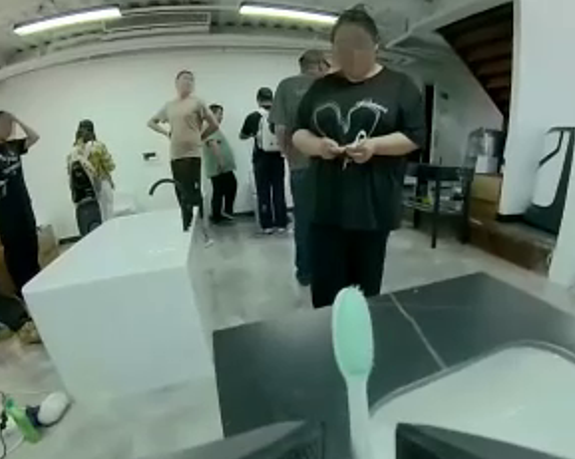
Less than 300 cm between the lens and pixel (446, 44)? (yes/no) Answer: No
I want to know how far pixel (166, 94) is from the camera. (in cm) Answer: About 394.6 cm
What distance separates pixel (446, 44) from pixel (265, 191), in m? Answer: About 3.218 m
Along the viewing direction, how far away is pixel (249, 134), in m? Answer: About 3.480 m
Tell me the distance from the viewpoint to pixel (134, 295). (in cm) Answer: About 120.1 cm
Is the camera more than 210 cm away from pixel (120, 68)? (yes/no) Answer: Yes
